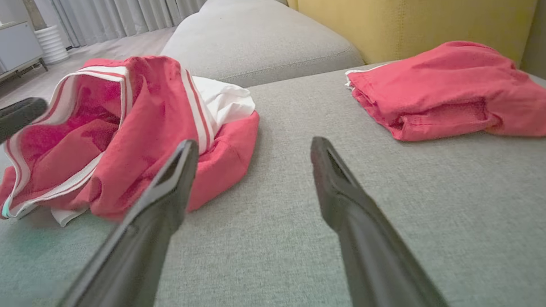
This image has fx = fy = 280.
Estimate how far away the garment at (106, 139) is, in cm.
24.9
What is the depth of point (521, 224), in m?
0.172
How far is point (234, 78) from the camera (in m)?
0.622
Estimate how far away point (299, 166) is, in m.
0.246
